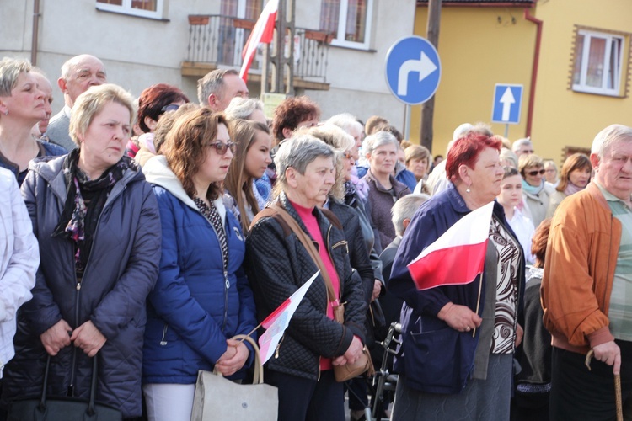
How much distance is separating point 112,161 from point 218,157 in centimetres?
60

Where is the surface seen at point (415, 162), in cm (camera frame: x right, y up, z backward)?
(120, 57, -1130)

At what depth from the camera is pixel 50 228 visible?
4496mm

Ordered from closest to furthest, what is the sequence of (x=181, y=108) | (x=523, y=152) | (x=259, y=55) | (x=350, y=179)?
(x=181, y=108)
(x=350, y=179)
(x=523, y=152)
(x=259, y=55)

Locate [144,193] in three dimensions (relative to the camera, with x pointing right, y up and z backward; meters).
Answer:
(-0.85, 0.09, -4.70)

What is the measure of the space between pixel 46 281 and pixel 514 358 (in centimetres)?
349

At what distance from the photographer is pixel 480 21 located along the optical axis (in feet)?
84.8

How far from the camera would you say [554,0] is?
2577 centimetres

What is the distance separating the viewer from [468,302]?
558 centimetres

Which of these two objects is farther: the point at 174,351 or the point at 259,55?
the point at 259,55

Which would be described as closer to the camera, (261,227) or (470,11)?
(261,227)

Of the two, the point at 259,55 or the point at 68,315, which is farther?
the point at 259,55

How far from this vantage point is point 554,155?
86.5 ft

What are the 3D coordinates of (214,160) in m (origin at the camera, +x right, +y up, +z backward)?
(-0.54, 0.27, -5.02)

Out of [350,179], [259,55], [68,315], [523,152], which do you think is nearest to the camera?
[68,315]

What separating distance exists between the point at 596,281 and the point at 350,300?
5.34 ft

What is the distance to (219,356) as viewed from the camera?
4.78 m

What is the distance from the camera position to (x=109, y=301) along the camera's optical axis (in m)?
4.45

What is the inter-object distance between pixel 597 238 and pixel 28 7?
14.9m

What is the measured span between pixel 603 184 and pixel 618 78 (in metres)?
22.7

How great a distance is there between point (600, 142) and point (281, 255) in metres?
2.36

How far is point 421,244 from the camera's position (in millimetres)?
5660

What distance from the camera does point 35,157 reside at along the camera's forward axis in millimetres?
5121
